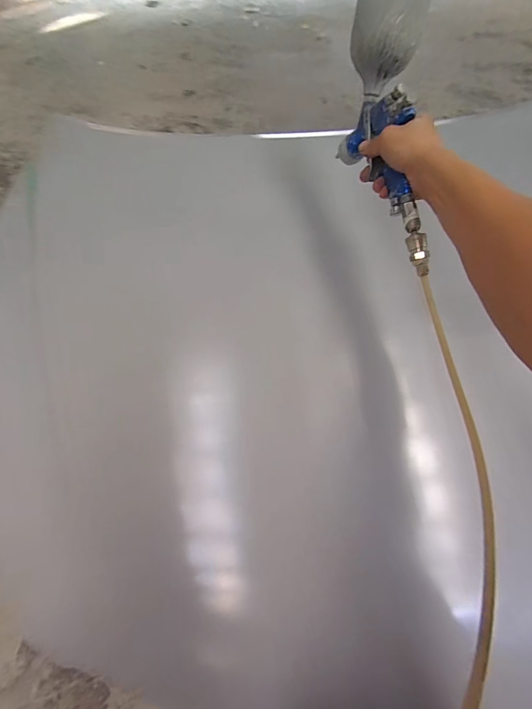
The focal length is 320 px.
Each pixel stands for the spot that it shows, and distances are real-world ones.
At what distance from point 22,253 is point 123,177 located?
0.291 m

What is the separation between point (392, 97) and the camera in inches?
15.33

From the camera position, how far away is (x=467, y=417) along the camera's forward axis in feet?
1.068

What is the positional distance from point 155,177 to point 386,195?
1.963 ft

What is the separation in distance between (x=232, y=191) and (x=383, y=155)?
482 mm

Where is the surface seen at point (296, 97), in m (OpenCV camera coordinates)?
(0.224, -1.916, 2.228)

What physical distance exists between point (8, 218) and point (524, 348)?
0.859 m

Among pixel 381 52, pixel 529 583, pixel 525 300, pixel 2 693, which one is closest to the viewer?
pixel 525 300

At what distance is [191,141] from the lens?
2.483ft

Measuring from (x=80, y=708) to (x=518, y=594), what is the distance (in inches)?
55.31

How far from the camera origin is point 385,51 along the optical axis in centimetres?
37.4

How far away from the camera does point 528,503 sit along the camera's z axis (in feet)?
1.627

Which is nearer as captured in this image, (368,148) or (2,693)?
(368,148)

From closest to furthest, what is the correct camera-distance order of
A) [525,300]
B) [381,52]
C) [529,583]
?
1. [525,300]
2. [381,52]
3. [529,583]

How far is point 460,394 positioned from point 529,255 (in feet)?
0.509

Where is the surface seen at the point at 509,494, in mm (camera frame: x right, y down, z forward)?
(379, 212, 510)

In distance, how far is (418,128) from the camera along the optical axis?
1.120 ft

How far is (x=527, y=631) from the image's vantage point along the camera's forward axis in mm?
507

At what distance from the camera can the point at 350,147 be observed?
461 mm

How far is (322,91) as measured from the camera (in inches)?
86.43

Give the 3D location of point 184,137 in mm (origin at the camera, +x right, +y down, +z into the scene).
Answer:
(-200, -538, 753)

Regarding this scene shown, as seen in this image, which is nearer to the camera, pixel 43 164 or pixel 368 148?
pixel 368 148

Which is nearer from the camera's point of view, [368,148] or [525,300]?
[525,300]
